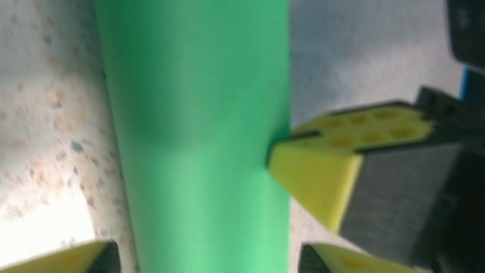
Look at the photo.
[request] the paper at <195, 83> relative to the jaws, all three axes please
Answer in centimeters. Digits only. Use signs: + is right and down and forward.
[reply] [-0.5, -2.7, 4.9]
